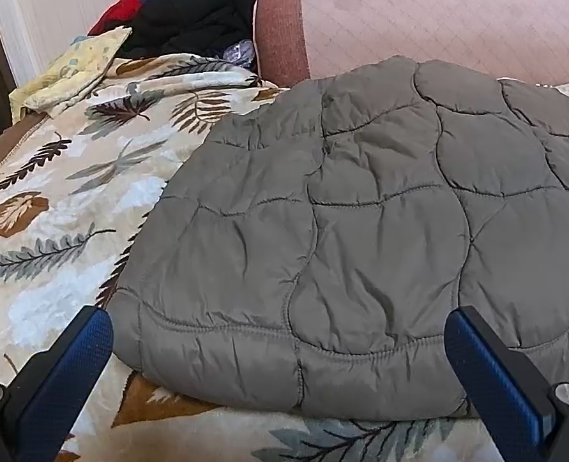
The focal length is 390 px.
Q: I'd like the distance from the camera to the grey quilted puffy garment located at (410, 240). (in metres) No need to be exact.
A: Close to 0.22 m.
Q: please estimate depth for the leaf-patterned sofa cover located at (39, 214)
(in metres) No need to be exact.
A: It's roughly 0.45 m from the lens.
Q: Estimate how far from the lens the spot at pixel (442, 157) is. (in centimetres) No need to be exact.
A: 25 cm from the camera.
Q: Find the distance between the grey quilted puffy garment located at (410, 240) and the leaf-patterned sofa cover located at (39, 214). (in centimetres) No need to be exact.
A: Straight line: 46 cm.
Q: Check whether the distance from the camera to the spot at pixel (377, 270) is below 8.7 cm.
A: Nope
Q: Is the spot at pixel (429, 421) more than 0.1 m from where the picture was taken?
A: Yep
